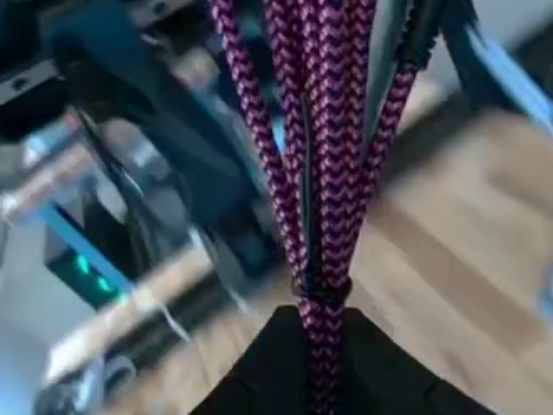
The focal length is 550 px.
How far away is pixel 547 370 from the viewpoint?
1.442 ft

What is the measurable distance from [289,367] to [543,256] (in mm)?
519

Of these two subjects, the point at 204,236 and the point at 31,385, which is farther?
the point at 204,236

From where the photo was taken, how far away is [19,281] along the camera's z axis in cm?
329.4

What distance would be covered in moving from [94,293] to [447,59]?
5.909 feet

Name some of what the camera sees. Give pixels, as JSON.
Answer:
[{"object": "cable", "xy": [315, 125]}]

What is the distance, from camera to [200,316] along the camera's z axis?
724 mm

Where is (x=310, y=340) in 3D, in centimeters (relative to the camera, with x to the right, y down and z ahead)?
(0.6, 2.2, 8.9)

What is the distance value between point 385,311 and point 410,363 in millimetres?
515

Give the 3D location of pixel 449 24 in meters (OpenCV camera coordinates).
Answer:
(0.213, -0.224, 0.686)

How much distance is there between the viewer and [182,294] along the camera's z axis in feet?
2.544

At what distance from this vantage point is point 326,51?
0.085 m

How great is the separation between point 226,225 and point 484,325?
0.335 meters

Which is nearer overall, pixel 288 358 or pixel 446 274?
pixel 288 358

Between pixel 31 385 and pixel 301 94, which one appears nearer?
pixel 301 94

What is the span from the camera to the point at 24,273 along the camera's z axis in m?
3.353

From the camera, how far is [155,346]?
2.363 ft

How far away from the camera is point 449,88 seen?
806mm
